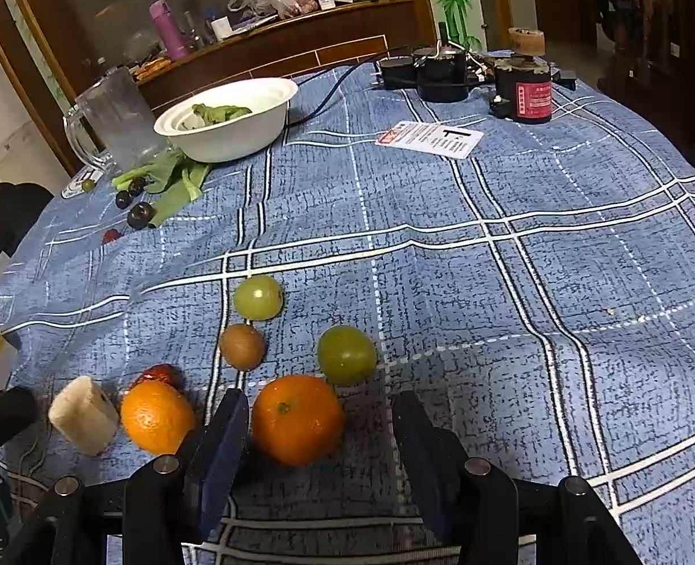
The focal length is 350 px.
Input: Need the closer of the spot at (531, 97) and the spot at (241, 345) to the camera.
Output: the spot at (241, 345)
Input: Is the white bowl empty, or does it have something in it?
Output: It has green leaves in it
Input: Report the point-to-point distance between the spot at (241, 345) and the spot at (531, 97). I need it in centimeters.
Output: about 31.1 cm
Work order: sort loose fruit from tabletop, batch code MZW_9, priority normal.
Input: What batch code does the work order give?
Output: MZW_9
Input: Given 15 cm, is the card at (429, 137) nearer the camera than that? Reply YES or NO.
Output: NO
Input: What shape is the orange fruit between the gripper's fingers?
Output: Round, like a ball
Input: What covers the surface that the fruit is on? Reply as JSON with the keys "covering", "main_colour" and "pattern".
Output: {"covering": "cloth", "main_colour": "blue", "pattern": "white and dark crossing lines"}
